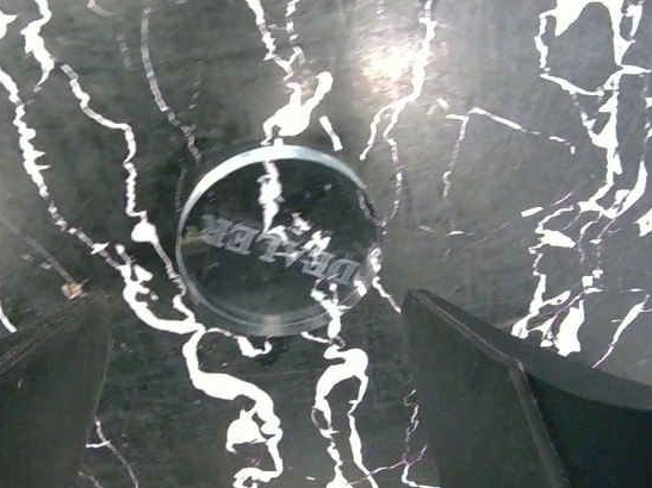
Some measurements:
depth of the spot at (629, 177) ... 17.9cm
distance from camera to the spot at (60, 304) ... 16.0cm
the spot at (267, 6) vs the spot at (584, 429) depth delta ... 5.8cm
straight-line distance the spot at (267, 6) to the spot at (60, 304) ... 11.2cm
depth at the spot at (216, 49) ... 13.2cm
